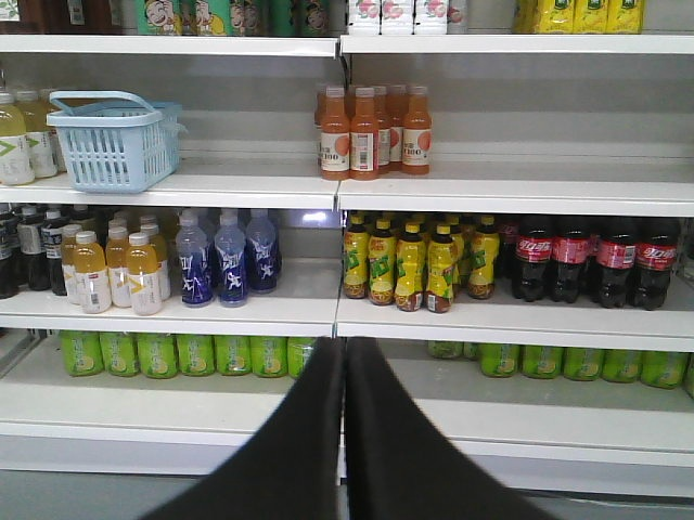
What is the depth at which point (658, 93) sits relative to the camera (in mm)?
1286

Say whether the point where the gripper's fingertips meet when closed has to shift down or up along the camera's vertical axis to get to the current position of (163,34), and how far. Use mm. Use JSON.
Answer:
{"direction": "up", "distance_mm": 426}

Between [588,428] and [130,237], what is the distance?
3.662ft

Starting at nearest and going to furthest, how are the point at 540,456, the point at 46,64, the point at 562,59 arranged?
the point at 540,456 < the point at 562,59 < the point at 46,64

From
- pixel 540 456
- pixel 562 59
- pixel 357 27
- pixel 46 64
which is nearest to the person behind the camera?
pixel 357 27

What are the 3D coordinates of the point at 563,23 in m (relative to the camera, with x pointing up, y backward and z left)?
(0.424, -1.029, -0.419)

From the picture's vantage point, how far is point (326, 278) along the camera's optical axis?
140.5 cm

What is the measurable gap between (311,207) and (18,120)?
2.042 feet

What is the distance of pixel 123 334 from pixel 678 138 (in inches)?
57.71

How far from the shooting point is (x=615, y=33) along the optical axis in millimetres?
1025

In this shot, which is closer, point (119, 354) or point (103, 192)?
point (103, 192)

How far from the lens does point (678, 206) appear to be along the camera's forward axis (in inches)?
40.64

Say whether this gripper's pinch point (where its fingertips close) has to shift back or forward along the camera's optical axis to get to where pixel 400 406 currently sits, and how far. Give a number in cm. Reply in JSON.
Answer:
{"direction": "back", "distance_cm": 3.3}

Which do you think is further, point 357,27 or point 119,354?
point 119,354

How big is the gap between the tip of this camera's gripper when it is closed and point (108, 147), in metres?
1.04

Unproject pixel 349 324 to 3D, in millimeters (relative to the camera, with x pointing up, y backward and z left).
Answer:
(-177, -1190, -13)

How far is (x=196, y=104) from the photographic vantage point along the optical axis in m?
1.39

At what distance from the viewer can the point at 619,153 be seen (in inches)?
52.75

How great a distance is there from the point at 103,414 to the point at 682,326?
133.5cm

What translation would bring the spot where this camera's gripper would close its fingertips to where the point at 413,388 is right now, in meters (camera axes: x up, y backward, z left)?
(-0.339, -1.258, -0.179)

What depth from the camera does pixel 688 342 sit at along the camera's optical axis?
3.724 feet

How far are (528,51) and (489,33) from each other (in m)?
0.38

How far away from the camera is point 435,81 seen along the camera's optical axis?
52.44 inches

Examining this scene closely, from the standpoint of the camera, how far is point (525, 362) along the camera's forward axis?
1.41 meters

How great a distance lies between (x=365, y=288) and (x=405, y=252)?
162 mm

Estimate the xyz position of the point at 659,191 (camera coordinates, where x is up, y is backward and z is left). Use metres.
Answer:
(0.109, -1.093, -0.641)

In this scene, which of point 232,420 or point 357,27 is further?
point 232,420
